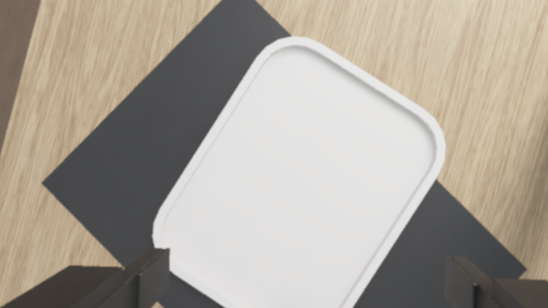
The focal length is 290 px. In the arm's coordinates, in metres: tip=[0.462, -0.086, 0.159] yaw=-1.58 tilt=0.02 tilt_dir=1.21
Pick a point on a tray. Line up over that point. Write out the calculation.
Tray: pixel (299, 191)
Where the gripper would land: (312, 183)
Gap right in the picture ≈ -0.012 m
Gap up in the picture ≈ -0.008 m
Picture right, in the arm's axes = (cos(yaw), sin(yaw)) = (cos(-1.58), sin(-1.58)) = (-0.009, -1.000)
Picture up, in the arm's axes = (-sin(yaw), cos(yaw)) = (1.000, -0.009)
Move = gap right × picture right + gap up × picture up = -0.012 × (-0.009, -1.000) + (-0.008) × (1.000, -0.009) = (-0.008, 0.012) m
Target = tip + move = (0.462, -0.086) + (-0.008, 0.012) = (0.454, -0.074) m
Length of the move = √((-0.008)² + 0.012²) = 0.014 m
Lined up before moving (within 0.02 m)? 0.014 < 0.02, so yes
